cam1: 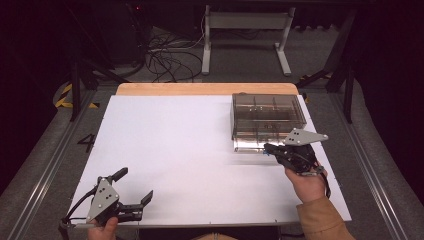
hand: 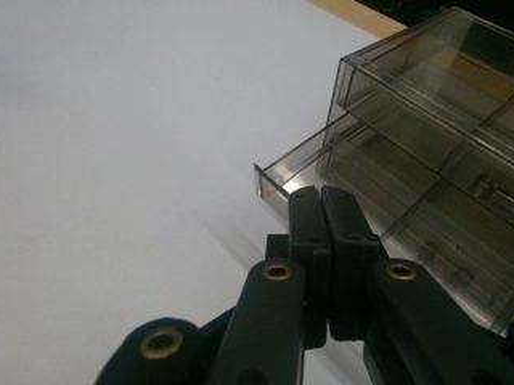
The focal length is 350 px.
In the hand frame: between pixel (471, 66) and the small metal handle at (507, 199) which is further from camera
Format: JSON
{"estimate": "pixel (471, 66)"}
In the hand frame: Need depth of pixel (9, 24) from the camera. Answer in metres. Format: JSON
{"estimate_m": 0.411}
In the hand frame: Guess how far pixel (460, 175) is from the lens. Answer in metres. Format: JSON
{"estimate_m": 0.176}
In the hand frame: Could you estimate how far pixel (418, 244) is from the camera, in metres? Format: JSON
{"estimate_m": 0.218}
